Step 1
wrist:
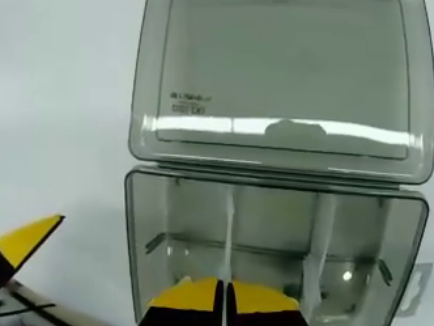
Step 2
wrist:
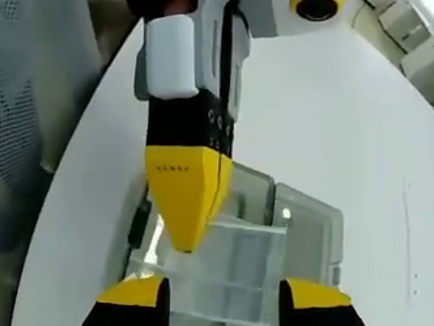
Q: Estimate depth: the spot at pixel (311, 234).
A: Roughly 28.8 cm.
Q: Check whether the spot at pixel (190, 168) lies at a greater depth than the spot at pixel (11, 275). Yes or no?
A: no
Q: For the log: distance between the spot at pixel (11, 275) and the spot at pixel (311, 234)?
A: roughly 30.7 cm
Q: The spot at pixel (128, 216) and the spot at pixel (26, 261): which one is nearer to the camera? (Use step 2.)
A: The spot at pixel (26, 261) is the nearer one.
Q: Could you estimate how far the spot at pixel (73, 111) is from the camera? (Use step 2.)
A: I'd estimate 25.9 cm.
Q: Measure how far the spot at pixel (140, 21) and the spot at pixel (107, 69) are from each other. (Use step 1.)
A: approx 4.5 cm
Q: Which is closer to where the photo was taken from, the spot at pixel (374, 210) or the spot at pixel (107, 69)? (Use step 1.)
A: I'd say the spot at pixel (374, 210).
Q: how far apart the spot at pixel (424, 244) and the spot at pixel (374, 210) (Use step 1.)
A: My estimate is 5.2 cm.
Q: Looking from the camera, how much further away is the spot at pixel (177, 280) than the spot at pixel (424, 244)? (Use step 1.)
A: 5.5 cm farther.
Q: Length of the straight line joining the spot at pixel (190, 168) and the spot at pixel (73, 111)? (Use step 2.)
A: roughly 21.5 cm
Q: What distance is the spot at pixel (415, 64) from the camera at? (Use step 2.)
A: Roughly 288.8 cm from the viewpoint.
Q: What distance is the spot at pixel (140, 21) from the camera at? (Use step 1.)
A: 18.1 cm, roughly.
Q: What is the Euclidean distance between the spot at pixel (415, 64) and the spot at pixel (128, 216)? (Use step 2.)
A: That's roughly 407.8 cm.
